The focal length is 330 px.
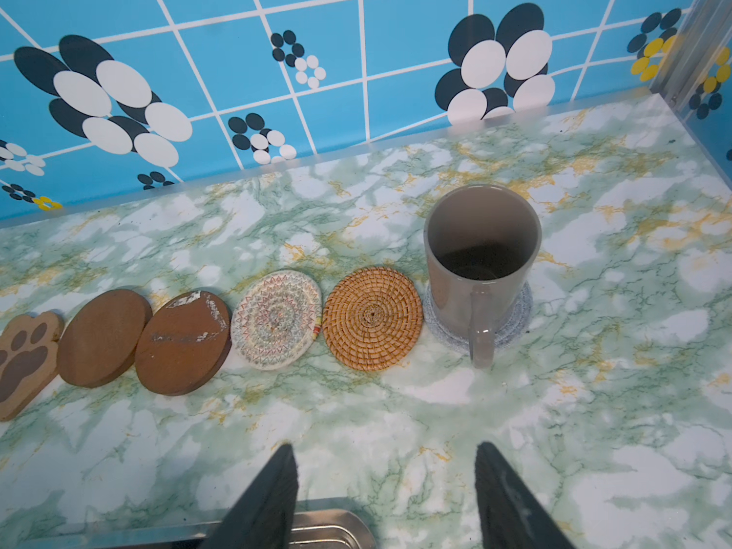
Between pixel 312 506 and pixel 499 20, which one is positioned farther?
pixel 499 20

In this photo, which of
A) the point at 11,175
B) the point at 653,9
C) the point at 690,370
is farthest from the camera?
the point at 11,175

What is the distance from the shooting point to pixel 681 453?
238 mm

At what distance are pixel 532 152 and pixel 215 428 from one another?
458mm

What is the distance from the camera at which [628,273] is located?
30.6 centimetres

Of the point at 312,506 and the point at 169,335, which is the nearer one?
the point at 312,506

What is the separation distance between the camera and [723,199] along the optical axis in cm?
31.7

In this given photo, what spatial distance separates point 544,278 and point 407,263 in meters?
0.140

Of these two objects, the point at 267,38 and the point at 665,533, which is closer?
the point at 665,533

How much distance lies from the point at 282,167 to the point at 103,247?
0.273 meters

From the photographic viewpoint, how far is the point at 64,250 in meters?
0.498

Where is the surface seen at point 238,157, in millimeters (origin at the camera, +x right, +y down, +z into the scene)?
(-192, -168, 511)

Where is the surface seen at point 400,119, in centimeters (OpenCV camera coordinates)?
(5.2, -20.8, 46.7)

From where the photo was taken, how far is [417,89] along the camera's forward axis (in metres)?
0.433

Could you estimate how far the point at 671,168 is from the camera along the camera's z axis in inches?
13.60

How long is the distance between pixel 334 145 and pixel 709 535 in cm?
53.8

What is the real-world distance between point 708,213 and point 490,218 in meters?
0.255

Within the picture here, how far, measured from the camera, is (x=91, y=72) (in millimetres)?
409

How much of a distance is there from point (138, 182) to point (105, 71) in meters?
0.171

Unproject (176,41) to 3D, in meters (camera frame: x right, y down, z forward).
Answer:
(-0.213, -0.248, 0.383)

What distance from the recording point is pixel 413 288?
1.120ft

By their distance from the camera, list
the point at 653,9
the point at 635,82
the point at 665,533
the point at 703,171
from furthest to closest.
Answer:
1. the point at 635,82
2. the point at 653,9
3. the point at 703,171
4. the point at 665,533

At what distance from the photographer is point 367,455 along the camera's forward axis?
0.288 m
